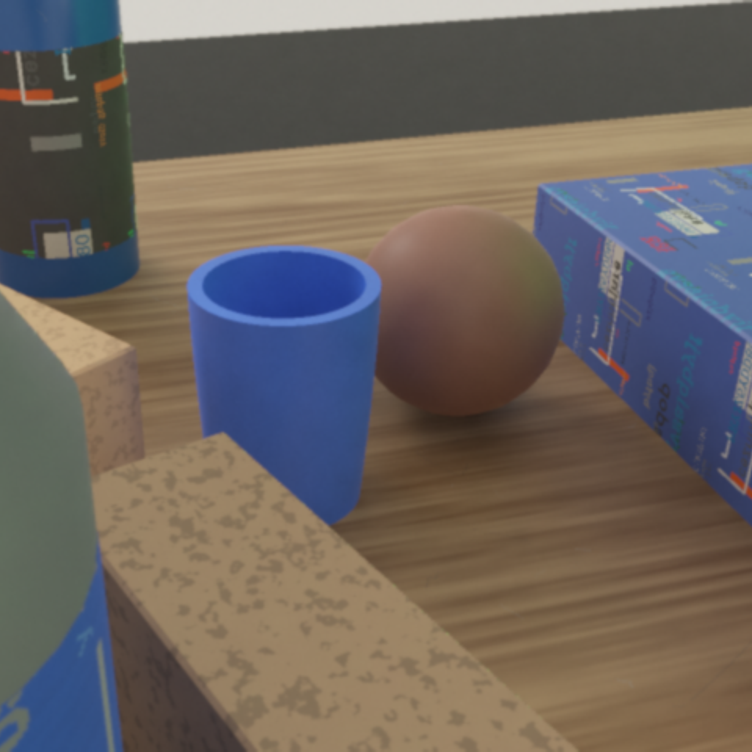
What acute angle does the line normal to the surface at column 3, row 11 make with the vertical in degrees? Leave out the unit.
89
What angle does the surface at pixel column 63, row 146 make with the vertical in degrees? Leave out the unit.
0
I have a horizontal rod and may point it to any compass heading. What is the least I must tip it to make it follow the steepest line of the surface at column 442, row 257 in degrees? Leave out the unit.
36
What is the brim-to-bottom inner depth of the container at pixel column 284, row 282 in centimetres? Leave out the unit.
4.8
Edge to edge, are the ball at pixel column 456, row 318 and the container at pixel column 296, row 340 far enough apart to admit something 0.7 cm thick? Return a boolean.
true
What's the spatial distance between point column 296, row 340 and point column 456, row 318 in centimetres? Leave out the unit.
5.7
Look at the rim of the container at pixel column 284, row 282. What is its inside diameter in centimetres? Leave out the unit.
3.7
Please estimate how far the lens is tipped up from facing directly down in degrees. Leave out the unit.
61
